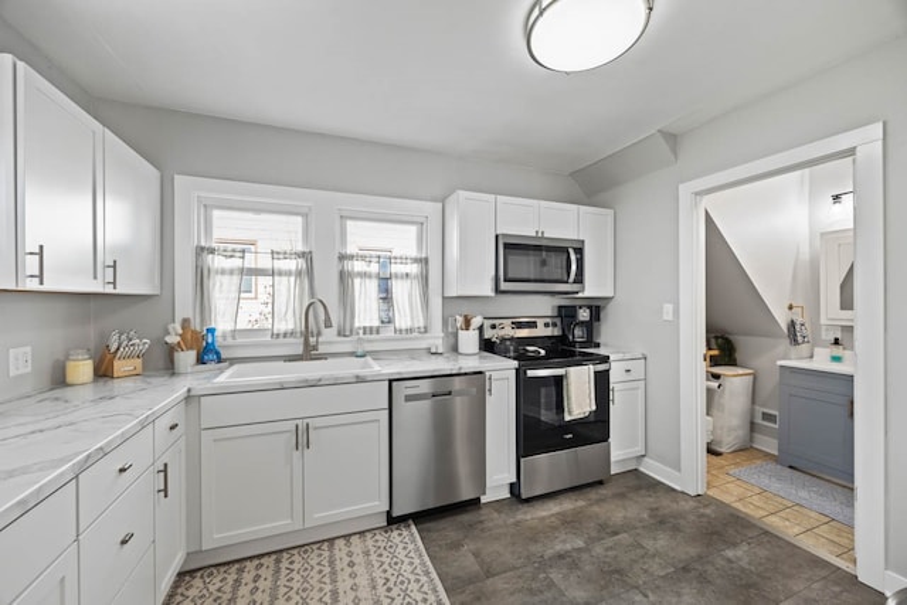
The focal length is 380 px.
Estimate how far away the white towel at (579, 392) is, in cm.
264.5
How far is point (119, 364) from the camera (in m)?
2.02
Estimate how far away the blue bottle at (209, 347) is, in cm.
231.8
